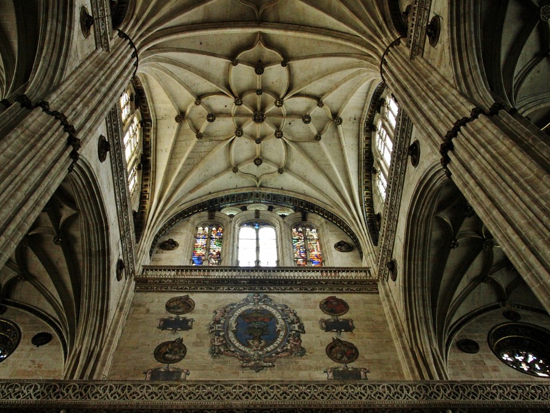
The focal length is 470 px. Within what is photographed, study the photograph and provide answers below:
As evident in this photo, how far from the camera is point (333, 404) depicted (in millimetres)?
8452

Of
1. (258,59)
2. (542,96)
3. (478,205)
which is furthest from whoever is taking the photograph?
(258,59)

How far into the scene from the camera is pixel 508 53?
10.5m

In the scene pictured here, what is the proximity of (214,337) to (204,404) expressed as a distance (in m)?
4.24

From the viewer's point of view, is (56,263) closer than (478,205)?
No

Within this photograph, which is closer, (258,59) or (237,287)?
(237,287)

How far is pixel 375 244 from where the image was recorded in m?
16.0

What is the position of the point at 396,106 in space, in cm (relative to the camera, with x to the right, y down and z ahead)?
(384, -316, 1513)

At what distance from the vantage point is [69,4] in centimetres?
965

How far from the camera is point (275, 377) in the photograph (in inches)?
449

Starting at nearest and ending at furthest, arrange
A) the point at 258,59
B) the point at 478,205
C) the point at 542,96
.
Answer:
the point at 478,205 < the point at 542,96 < the point at 258,59

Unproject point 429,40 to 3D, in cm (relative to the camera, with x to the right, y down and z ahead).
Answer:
(361, -387, 1118)

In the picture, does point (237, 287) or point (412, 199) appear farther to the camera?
point (237, 287)

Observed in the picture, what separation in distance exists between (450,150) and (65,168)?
274 inches

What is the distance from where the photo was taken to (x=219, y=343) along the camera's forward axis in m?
12.3

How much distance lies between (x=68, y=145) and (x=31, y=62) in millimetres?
2271

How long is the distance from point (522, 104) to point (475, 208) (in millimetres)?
4932

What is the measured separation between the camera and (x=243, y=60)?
17356 mm

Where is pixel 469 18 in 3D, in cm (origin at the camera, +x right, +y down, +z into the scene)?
(408, -395, 1005)

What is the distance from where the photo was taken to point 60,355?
12316mm

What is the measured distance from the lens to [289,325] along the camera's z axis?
13.1 meters

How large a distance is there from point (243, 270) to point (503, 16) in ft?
31.9

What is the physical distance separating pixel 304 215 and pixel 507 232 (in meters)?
12.8
